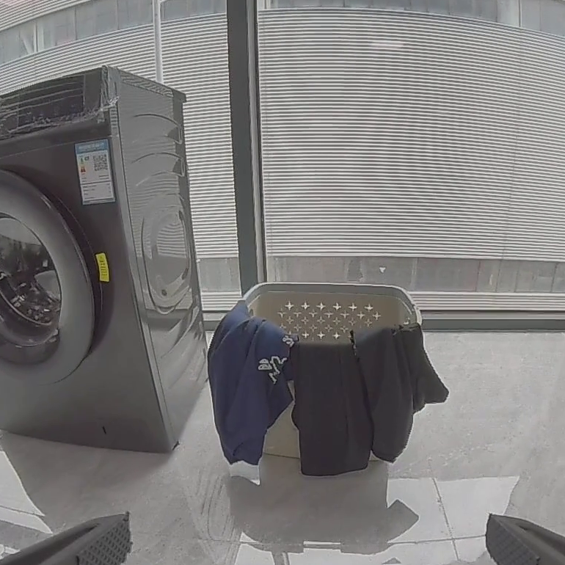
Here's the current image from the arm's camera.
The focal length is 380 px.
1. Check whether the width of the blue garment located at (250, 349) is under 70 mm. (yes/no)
no
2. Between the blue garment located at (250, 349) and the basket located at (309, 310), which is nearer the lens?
It's the blue garment.
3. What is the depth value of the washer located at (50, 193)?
The washer located at (50, 193) sits about 608 mm away.
